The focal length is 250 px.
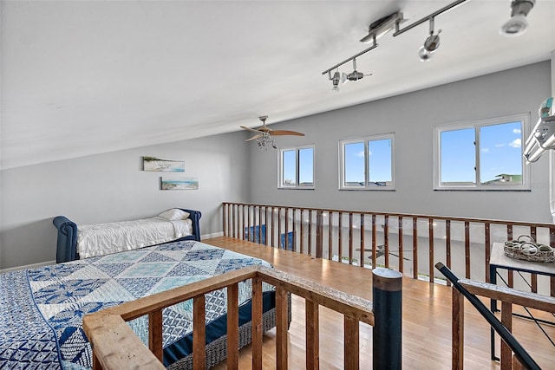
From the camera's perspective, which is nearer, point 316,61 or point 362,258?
point 316,61

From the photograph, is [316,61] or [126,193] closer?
[316,61]

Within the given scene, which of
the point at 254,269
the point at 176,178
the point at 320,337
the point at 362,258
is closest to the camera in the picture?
the point at 254,269

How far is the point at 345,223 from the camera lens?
16.4ft

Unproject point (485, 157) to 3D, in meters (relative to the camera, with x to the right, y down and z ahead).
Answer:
(3.11, -0.42, 3.76)

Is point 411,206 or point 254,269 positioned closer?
point 254,269

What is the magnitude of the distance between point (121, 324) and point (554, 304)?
154 centimetres

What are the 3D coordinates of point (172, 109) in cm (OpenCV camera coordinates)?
(-103, -74, 245)

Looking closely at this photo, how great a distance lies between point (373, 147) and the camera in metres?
4.88

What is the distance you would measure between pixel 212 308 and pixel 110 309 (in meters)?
1.07

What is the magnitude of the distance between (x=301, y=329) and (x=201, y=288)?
1.59m

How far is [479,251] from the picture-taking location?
3.69 m

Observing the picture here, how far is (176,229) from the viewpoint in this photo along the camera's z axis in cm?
476

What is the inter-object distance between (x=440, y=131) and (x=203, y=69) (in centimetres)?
397

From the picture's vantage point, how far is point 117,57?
1229mm

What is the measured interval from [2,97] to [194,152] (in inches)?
180

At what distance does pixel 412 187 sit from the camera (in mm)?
4301

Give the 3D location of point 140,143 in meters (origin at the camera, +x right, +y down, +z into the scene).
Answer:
(-2.46, -0.75, 4.52)

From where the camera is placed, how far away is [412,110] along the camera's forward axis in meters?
4.29

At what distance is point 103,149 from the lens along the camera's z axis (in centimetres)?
420

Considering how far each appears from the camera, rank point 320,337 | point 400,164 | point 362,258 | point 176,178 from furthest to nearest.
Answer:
point 176,178, point 400,164, point 362,258, point 320,337

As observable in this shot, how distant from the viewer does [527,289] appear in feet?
11.2

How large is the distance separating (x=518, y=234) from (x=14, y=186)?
6.74m
